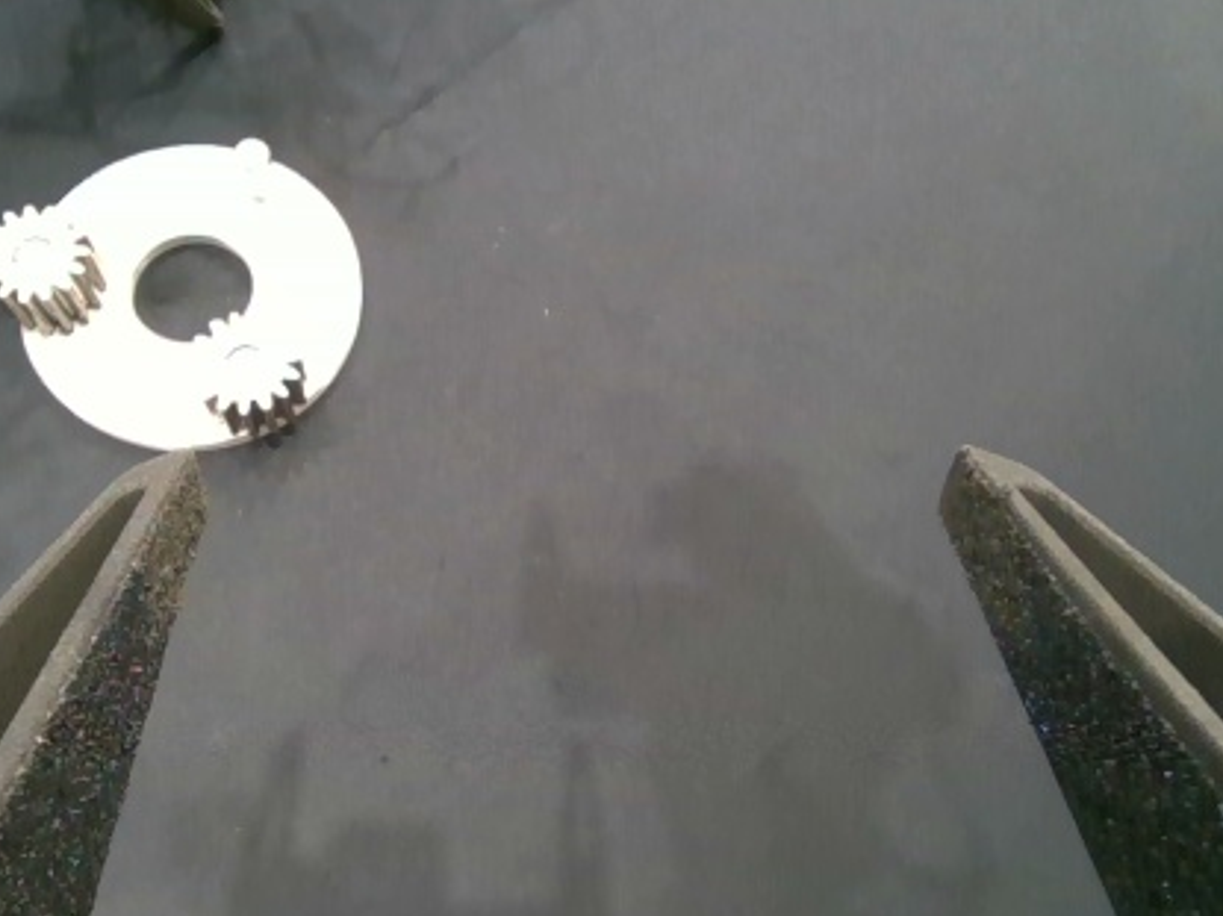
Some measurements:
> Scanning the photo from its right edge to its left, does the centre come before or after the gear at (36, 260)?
Before
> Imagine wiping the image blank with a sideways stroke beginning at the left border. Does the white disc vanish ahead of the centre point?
Yes
